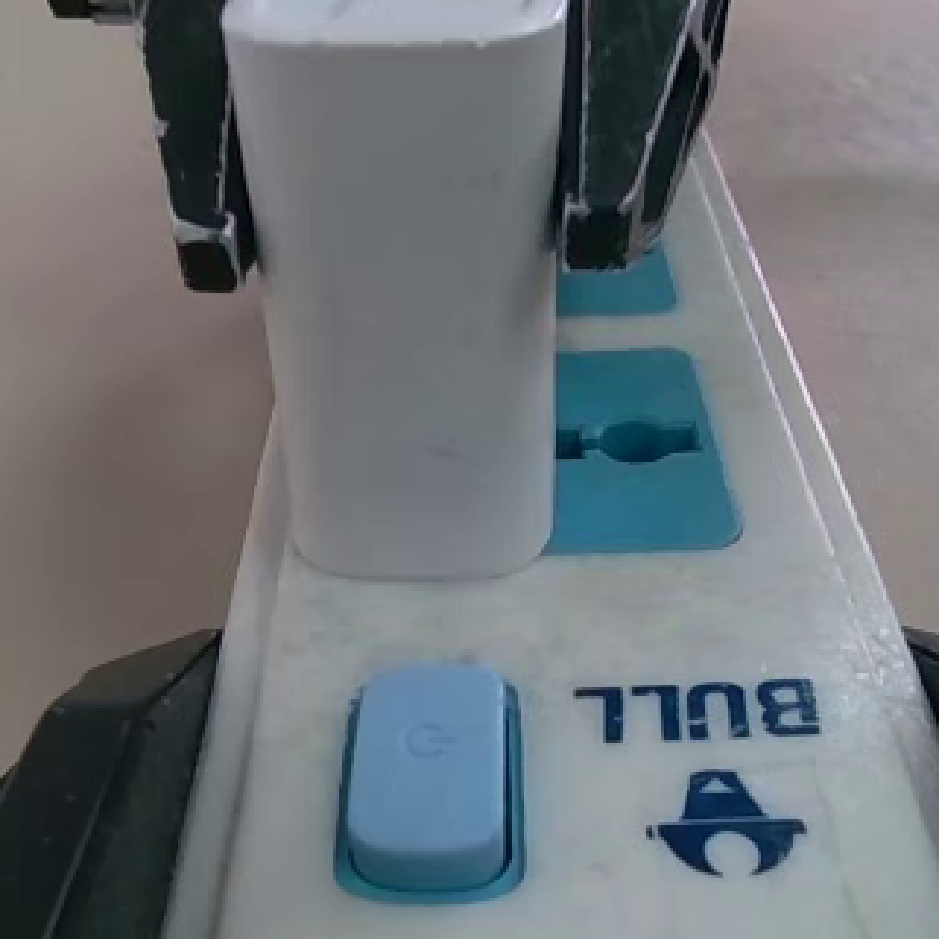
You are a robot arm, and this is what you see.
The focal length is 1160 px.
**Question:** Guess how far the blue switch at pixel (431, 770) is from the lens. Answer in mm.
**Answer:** 80 mm

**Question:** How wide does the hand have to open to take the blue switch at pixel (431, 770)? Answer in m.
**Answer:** 0.012 m

